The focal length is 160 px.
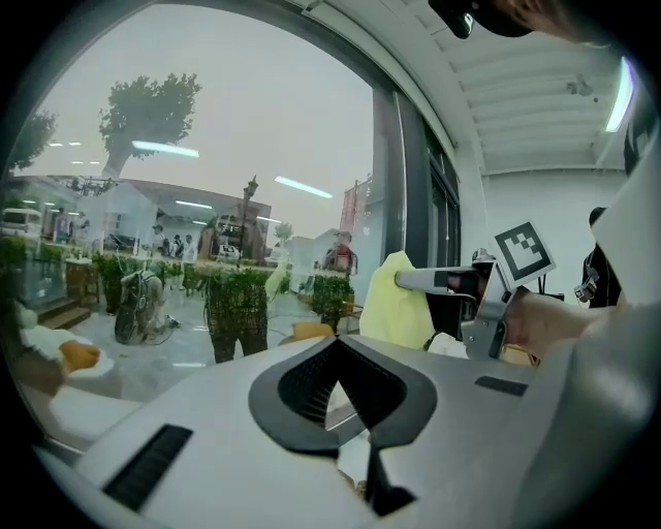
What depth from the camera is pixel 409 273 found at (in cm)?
19.9

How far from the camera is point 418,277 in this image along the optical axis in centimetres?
18.9

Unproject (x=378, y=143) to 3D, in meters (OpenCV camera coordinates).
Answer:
(0.305, -0.785, 0.854)

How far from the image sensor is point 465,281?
155 mm

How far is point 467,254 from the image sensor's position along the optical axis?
1.171m

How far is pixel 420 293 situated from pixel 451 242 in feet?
4.588

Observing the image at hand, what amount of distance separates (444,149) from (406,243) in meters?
0.926

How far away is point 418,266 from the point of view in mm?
653

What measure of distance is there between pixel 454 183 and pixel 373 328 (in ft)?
5.593

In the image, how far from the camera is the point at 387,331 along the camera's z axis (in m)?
0.202

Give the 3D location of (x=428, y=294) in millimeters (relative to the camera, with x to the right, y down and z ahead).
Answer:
(137, 46, 200)

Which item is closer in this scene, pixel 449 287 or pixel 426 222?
pixel 449 287

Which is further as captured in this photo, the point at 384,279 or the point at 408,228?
the point at 408,228

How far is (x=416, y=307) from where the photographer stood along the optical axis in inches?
7.90

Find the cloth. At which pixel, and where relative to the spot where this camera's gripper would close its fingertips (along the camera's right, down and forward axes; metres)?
(392, 306), offset (0.078, 0.008, 0.097)

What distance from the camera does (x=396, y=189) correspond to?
30.28 inches

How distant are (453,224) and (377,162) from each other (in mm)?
956
